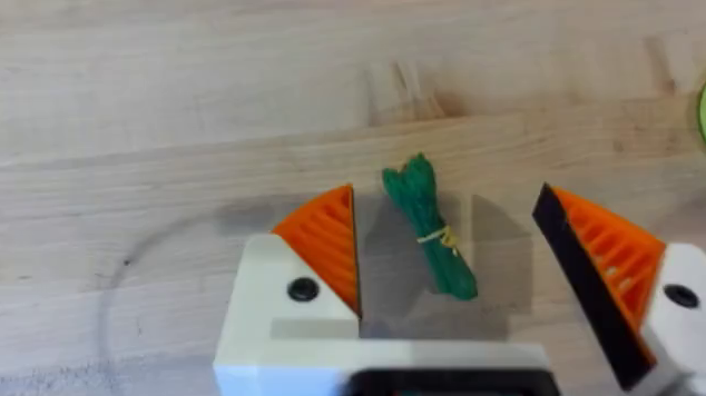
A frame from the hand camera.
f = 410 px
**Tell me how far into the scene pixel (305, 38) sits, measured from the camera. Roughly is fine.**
19 cm.

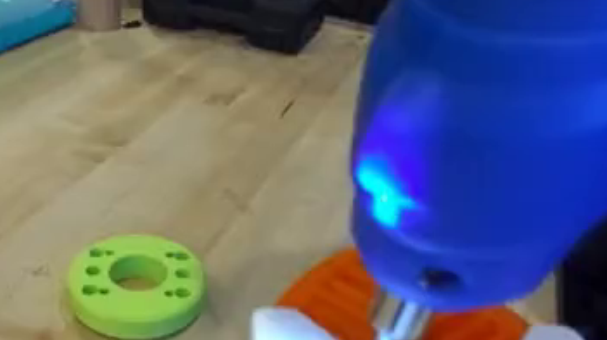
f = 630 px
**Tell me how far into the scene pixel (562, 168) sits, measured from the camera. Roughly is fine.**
9 cm.

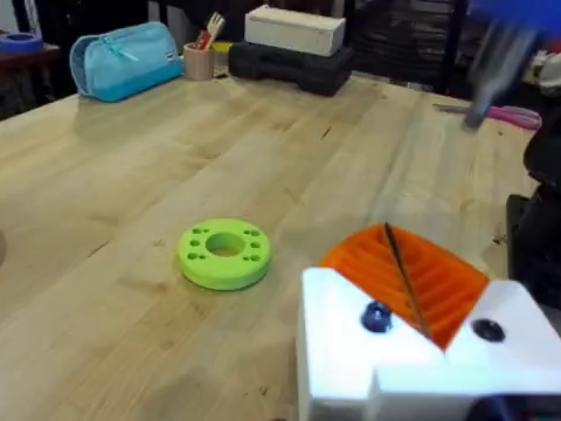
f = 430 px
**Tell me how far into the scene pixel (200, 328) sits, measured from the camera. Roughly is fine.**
35 cm.

